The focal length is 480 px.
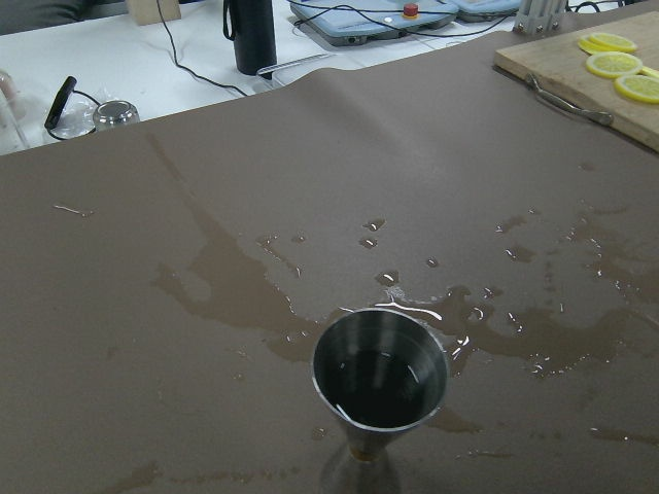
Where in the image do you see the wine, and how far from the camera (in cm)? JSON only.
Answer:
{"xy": [381, 383], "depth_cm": 18.6}

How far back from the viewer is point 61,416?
26.9 centimetres

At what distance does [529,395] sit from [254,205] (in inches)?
9.86

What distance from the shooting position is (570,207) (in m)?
0.41

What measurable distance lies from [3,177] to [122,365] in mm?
256

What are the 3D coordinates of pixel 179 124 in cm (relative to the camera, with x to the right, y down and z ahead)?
(-15.6, -13.1, 49.8)

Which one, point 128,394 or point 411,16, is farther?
point 411,16

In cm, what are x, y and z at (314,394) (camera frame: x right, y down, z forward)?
(-0.9, 8.5, 28.0)

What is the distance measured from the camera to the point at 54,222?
386 mm

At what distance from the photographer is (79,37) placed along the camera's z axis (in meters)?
0.94

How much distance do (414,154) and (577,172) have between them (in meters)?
0.15

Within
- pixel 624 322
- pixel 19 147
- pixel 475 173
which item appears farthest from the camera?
pixel 19 147

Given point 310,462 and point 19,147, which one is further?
point 19,147

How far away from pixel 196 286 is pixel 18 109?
0.58 m

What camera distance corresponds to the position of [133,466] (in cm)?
24.9

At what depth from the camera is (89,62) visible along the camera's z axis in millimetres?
857

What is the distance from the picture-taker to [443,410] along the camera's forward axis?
0.896 feet

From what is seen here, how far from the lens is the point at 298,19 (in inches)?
39.84
